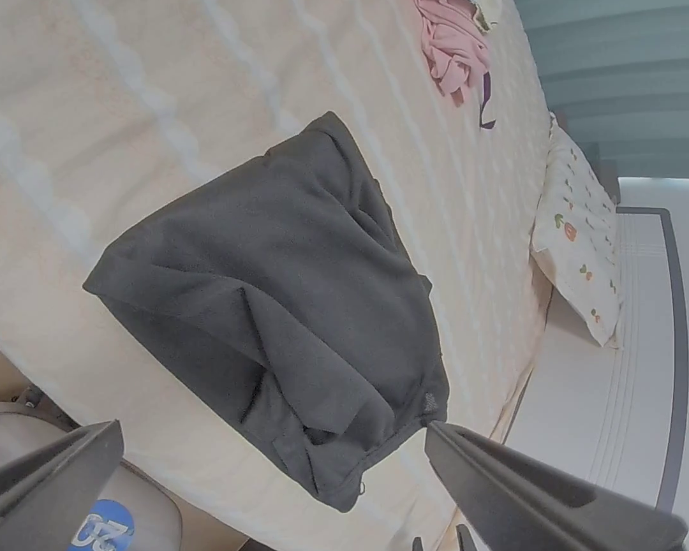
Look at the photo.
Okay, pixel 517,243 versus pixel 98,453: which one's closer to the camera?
Pixel 98,453
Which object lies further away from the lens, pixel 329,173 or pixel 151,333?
Pixel 329,173
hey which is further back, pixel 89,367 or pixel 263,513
Pixel 263,513
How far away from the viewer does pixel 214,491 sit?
202 mm
